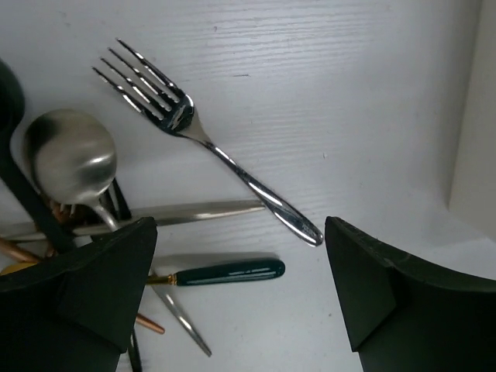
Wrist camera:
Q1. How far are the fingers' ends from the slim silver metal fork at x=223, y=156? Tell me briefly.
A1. About 6.3 centimetres from the slim silver metal fork at x=223, y=156.

